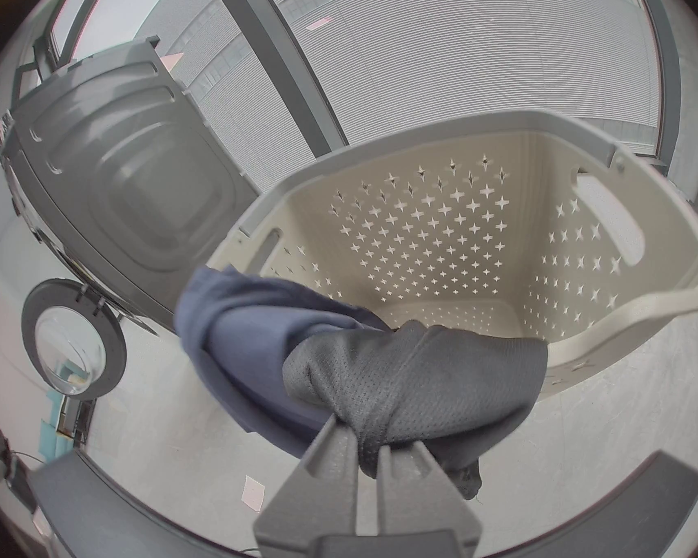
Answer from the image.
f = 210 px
Question: How far back from the lens is the spot at pixel [231, 177]?
Answer: ~0.439 m

Question: How far back from the lens is the spot at pixel [370, 399]?
Answer: ~0.071 m

Question: How far back from the lens is the spot at pixel [516, 124]?
Answer: ~0.153 m

Question: How far back from the lens is the spot at pixel [524, 439]?
Answer: ~0.211 m

